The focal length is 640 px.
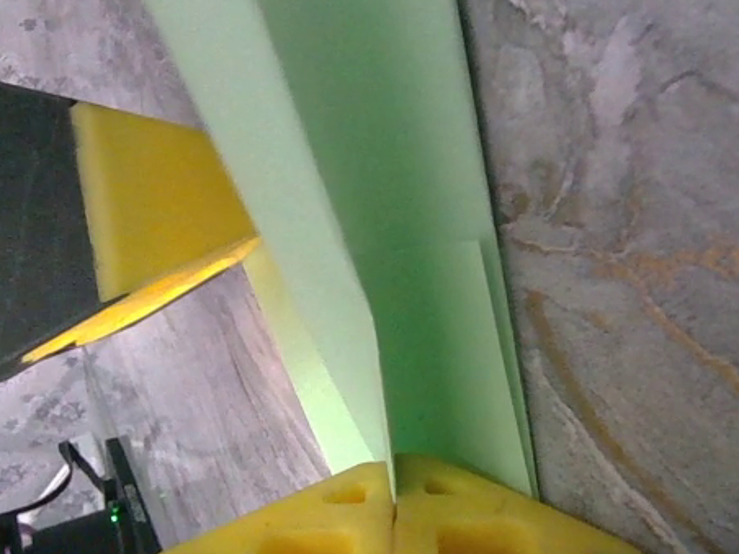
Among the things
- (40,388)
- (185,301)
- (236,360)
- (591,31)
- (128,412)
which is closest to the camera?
(591,31)

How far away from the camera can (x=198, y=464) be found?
261 mm

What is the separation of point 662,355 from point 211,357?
17.6 centimetres

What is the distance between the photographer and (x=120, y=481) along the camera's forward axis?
1.544ft

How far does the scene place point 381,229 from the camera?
0.284 ft

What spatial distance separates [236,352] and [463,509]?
0.411 ft

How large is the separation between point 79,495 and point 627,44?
54.3 centimetres

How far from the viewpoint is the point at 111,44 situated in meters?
0.295

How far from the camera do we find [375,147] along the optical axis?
8.4cm

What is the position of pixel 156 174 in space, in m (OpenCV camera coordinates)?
(-0.038, -0.018, 0.113)

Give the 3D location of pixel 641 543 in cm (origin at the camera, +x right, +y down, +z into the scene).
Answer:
(2.9, 2.8, 6.8)

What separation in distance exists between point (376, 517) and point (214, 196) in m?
0.069

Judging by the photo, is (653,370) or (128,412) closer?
(653,370)

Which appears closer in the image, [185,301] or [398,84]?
[398,84]

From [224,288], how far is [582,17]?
0.477ft

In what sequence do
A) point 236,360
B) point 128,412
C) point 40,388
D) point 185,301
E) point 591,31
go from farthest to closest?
point 40,388 → point 128,412 → point 185,301 → point 236,360 → point 591,31

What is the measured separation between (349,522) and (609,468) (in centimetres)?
3.0

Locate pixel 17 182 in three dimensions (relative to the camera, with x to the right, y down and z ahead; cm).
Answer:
(-6.1, -1.6, 11.0)

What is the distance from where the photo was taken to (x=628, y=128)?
0.061 m

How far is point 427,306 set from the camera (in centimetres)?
8.6

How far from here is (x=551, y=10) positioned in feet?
0.218

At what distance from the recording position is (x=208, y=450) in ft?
0.794
